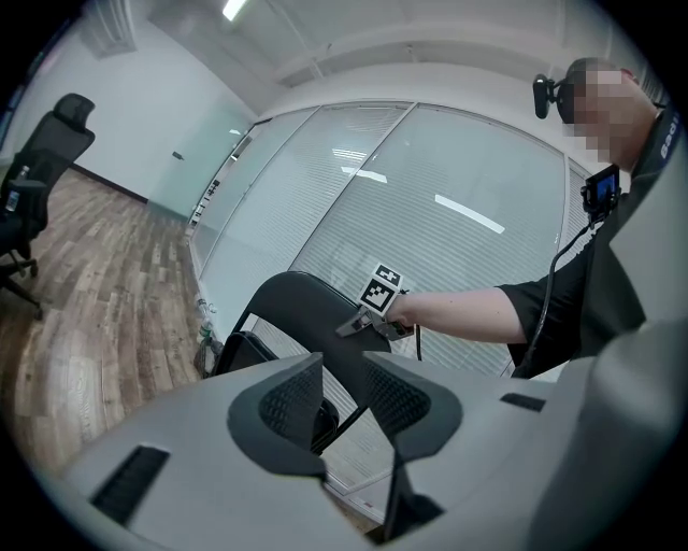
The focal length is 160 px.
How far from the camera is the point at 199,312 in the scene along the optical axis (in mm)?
1120

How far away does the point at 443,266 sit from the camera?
618 mm

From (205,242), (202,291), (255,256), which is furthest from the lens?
(205,242)

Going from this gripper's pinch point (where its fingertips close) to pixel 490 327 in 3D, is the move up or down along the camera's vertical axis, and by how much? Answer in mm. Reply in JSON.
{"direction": "down", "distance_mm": 41}

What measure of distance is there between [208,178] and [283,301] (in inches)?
150.19

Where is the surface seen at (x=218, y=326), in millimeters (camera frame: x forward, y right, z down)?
(1128, -1065, 429)

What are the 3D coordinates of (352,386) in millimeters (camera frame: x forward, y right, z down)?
(358, 17, 278)

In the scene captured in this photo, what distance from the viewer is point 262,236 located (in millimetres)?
1116

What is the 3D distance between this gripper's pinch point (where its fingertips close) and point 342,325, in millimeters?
275

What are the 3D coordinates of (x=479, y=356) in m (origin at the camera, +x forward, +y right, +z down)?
(0.488, 0.528, 0.319)

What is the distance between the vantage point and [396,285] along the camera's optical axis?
314 mm

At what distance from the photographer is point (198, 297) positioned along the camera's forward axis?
49.09 inches

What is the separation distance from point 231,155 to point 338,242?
3.617 meters

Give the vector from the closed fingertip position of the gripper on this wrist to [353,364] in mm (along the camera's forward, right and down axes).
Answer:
(256, 11, 163)

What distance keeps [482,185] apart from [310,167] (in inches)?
45.36

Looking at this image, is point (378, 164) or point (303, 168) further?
point (303, 168)

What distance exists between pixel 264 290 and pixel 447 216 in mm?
798

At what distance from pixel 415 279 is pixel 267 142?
7.880 ft

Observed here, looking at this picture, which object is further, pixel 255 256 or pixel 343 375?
pixel 255 256

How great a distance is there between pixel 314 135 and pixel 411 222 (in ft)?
4.412

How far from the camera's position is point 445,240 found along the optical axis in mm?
636

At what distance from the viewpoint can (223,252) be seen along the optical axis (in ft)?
4.381

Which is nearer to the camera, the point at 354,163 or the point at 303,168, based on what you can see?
the point at 354,163

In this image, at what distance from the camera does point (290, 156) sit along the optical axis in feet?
4.190

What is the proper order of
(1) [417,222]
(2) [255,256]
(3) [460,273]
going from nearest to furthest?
(3) [460,273] < (1) [417,222] < (2) [255,256]

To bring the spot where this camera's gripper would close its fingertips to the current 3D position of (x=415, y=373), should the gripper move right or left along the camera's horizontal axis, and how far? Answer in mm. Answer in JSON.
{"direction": "right", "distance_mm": 30}

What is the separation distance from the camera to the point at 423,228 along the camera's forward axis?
0.686m
